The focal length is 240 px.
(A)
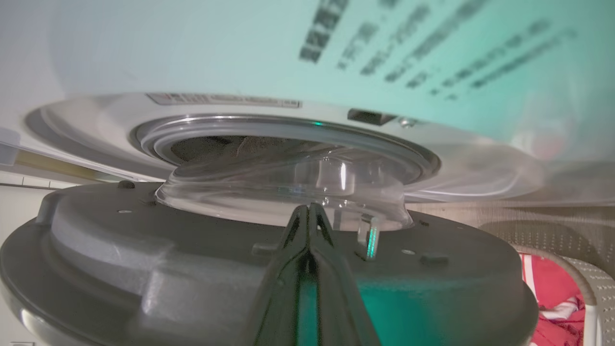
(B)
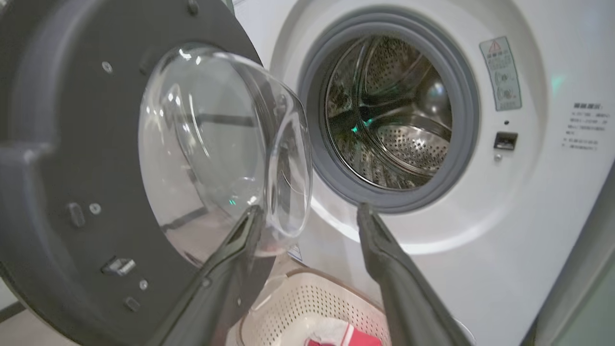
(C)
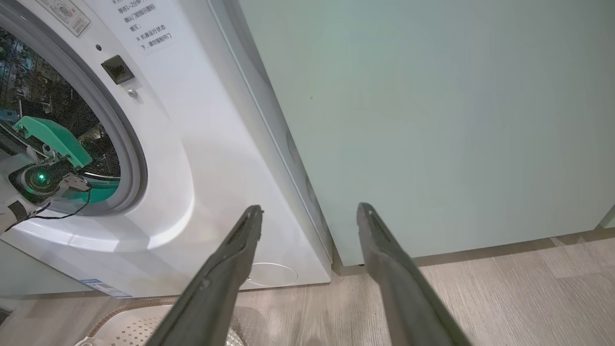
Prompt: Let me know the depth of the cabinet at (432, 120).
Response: 9.0 inches

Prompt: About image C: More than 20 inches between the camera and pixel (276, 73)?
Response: No

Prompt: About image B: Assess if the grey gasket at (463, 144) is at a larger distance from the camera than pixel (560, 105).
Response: Yes

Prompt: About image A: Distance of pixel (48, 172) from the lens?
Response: 14.3 inches

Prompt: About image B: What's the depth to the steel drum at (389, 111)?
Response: 29.0 inches

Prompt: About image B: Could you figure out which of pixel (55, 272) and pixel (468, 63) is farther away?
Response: Pixel (468, 63)

